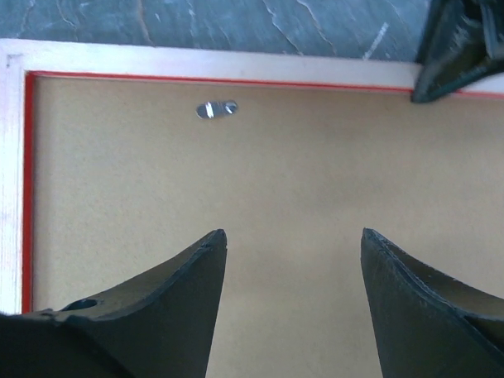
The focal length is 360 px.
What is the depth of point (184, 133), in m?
0.200
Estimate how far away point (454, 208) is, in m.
0.227
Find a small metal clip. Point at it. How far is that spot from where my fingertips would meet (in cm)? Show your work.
Where the fingertips would meet: pixel (292, 236), depth ≈ 14.9 cm
Small metal clip: pixel (213, 109), depth ≈ 20.2 cm
Forward = object depth - fingertip depth = 20.2 - 14.9 = 5.3 cm
Right of the fingertips ≈ -4.5 cm
Down from the fingertips ≈ -6.6 cm
Total distance = √(forward² + right² + down²) = √(5.3² + (-4.5)² + (-6.6)²) = 9.6 cm
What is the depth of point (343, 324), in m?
0.213
